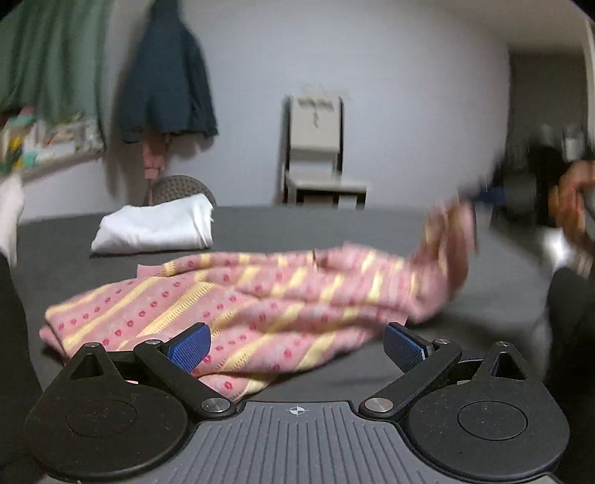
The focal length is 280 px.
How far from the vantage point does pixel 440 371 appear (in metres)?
0.076

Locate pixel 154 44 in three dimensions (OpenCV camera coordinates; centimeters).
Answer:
(-66.4, -96.7, 85.7)

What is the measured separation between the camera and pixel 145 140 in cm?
112.1

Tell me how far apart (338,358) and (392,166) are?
73.27 inches

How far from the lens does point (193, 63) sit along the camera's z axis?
112.8 centimetres

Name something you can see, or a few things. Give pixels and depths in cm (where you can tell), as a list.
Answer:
- pale chair [316, 149]: 165.7 cm
- green curtain [48, 56]
- dark blue coat [167, 75]: 98.3 cm
- pink knitted garment [238, 302]: 24.9 cm
- folded white cloth [156, 227]: 44.2 cm

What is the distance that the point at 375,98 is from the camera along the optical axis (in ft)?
5.348

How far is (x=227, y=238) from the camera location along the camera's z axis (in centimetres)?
52.3

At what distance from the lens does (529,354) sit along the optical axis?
27.1 centimetres

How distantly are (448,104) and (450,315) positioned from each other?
2.133 metres

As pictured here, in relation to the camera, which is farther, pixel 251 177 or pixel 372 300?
pixel 251 177

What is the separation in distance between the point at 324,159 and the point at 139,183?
45.29 inches

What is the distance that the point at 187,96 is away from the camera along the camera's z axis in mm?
1128

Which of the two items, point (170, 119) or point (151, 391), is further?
point (170, 119)

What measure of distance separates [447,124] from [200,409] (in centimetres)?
239.7

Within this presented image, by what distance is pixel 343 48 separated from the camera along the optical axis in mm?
1431

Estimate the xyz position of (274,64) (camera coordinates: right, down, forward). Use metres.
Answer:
(-0.157, -1.158, 1.384)

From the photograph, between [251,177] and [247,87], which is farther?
[251,177]
